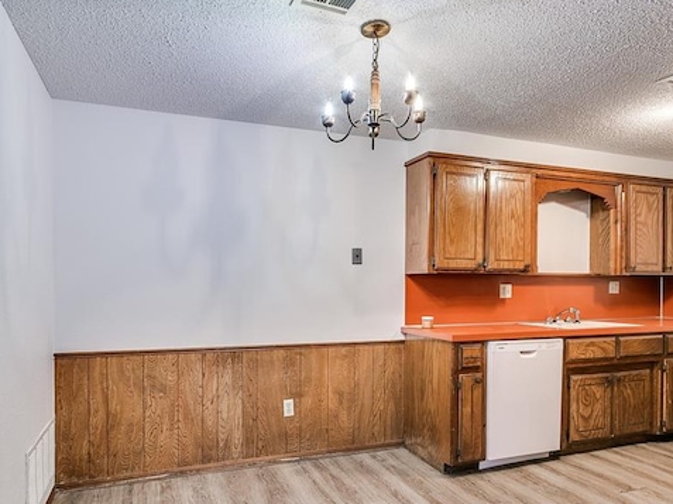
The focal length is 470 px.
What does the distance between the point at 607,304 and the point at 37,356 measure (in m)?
4.56

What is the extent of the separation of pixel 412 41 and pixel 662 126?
2334mm

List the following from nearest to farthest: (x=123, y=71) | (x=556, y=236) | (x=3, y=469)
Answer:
(x=3, y=469), (x=123, y=71), (x=556, y=236)

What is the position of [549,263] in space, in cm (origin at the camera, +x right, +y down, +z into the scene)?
(189, 11, 421)

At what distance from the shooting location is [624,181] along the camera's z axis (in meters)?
4.16

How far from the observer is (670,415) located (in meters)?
3.74

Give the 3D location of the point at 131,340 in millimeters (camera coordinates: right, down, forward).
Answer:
(-1341, 586, 3032)

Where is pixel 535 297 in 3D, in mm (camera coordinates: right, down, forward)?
(1718, 398, 4090)

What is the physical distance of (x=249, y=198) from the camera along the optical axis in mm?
3371

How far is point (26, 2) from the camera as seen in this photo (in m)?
1.97

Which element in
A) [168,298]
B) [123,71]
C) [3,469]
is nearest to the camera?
[3,469]

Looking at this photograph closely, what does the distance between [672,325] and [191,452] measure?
399cm

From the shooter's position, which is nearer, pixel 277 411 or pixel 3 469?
pixel 3 469

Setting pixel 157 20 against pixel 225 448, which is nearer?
pixel 157 20

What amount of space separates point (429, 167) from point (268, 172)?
3.85 feet

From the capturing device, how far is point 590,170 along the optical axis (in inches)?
162

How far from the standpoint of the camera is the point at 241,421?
322 centimetres

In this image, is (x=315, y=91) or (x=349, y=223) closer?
(x=315, y=91)

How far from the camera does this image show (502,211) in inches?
145

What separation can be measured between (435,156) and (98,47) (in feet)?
7.32

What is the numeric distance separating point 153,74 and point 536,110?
2.41m

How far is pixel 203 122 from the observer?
3.31 metres

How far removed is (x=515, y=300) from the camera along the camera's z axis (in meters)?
4.02
